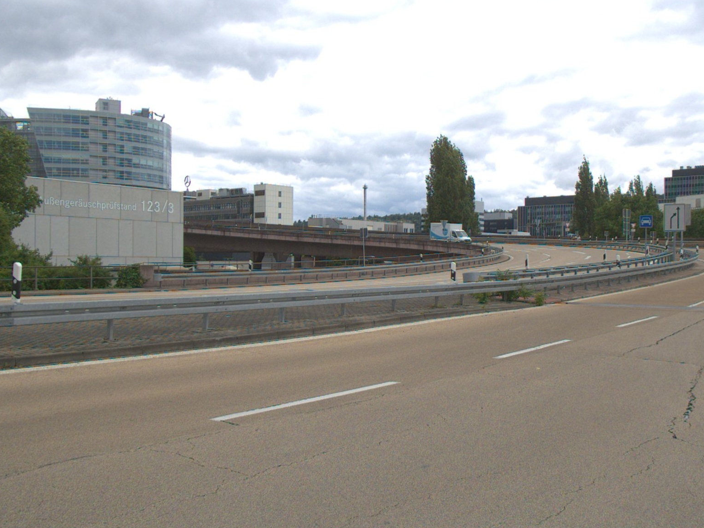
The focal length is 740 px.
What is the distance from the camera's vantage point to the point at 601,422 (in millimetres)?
7122

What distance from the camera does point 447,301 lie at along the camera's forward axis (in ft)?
71.9

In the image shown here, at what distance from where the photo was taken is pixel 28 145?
63697mm

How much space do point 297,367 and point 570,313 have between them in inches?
424

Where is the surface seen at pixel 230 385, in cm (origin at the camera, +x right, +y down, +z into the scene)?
(-145, 138, 893)

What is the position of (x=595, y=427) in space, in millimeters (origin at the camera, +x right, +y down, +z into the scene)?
(2328, 1491, 6995)

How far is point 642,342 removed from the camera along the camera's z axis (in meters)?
13.3

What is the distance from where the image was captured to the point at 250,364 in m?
10.7

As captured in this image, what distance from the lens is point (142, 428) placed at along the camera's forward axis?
6634mm

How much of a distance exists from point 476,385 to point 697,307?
14.4 m

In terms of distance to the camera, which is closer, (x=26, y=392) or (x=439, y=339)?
(x=26, y=392)

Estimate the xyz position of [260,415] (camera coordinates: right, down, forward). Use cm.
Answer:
(-89, 140, 723)

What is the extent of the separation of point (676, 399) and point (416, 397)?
3.04m

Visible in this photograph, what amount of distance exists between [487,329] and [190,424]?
32.2ft

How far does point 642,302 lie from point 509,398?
15970 mm

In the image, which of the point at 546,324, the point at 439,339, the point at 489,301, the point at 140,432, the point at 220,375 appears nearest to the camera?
the point at 140,432

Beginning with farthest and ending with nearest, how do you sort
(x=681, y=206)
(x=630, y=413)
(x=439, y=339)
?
(x=681, y=206) > (x=439, y=339) > (x=630, y=413)

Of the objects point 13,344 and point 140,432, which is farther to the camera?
point 13,344

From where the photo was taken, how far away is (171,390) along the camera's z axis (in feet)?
27.9

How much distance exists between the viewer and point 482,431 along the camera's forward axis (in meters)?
6.72

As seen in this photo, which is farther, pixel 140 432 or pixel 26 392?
pixel 26 392

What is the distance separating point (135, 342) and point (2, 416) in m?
4.98

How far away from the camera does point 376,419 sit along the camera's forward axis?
715cm
